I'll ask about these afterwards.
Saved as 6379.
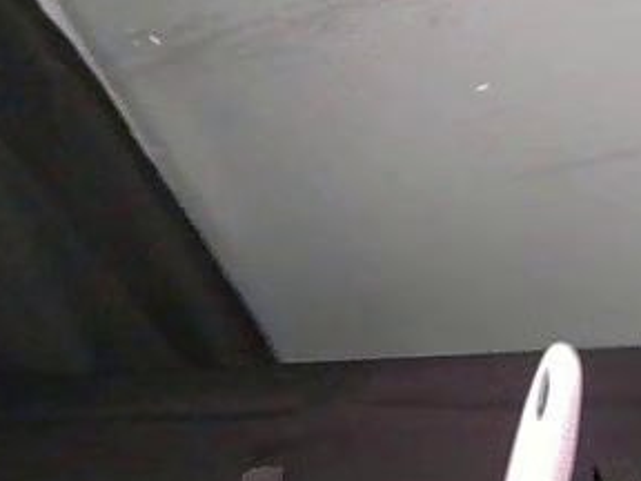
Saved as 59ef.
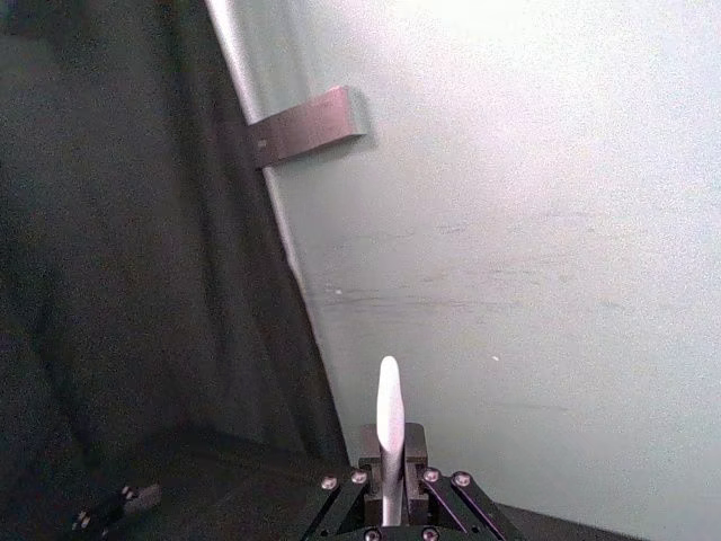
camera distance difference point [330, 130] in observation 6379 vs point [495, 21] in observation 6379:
154 millimeters
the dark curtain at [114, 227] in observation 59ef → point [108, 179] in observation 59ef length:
87 millimeters
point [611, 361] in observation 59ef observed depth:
681 millimeters
